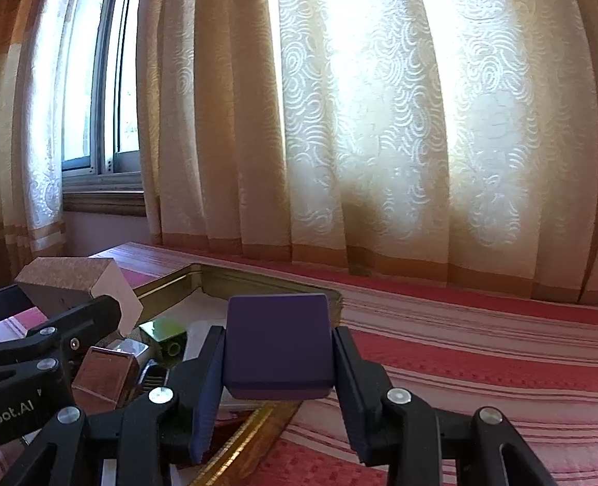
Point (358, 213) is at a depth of 50 cm.
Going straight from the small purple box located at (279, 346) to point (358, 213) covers 41 cm.
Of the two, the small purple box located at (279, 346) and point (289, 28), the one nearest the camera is the small purple box located at (279, 346).
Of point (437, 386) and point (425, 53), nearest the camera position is point (437, 386).
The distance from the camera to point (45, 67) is 60 cm.
